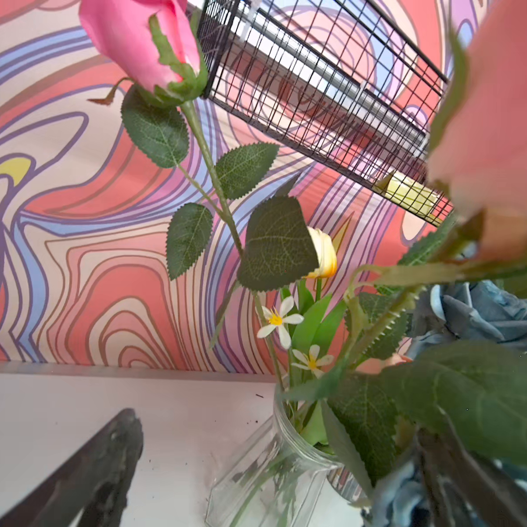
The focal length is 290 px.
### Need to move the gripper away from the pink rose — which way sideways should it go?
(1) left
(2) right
2

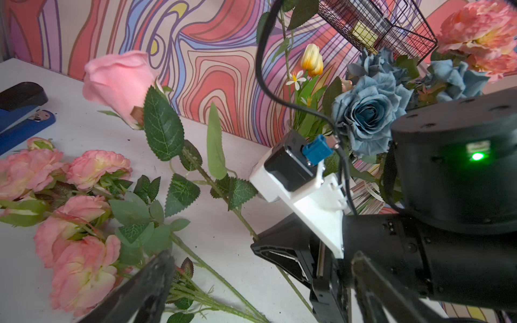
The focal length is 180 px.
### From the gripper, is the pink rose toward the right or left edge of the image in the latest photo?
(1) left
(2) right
1

